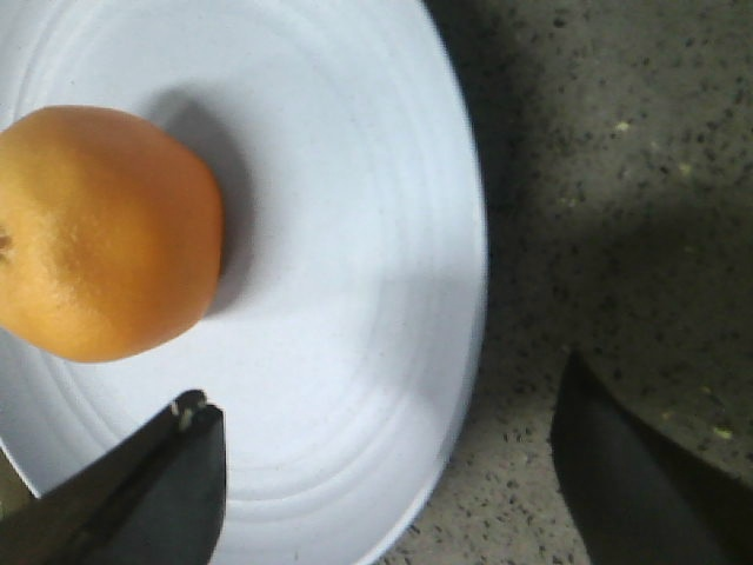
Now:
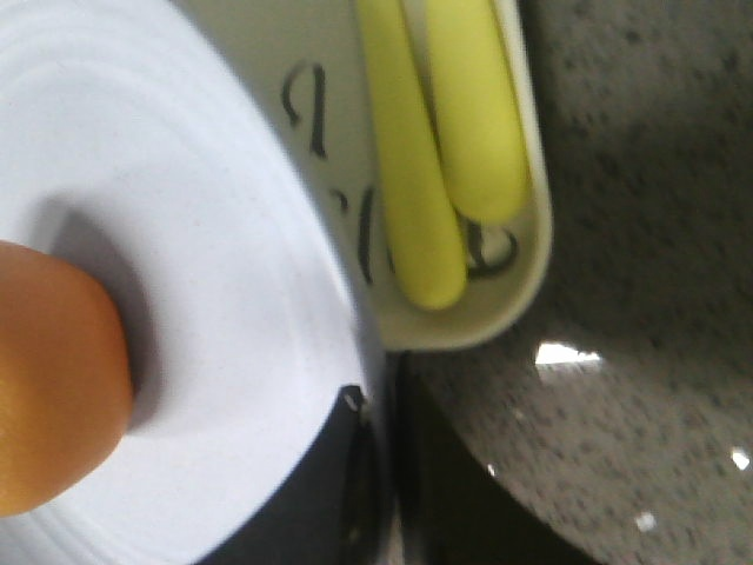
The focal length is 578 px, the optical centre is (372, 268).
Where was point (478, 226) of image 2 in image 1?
out of view
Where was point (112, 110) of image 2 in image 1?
out of view
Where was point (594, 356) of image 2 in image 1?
out of view
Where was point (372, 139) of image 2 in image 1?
out of view
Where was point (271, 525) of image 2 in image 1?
on the gripper
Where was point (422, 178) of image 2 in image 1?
out of view
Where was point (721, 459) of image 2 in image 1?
out of view
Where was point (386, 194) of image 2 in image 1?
out of view
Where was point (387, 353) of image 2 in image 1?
out of view
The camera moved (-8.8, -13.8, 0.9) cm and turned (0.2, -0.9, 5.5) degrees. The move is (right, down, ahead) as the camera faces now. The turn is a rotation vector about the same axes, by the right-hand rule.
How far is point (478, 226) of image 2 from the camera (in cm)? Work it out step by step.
In image 1: out of view, so can't triangulate
Estimated depth: about 15.8 cm
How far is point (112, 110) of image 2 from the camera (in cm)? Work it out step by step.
In image 1: out of view, so can't triangulate
Estimated depth: about 15.5 cm
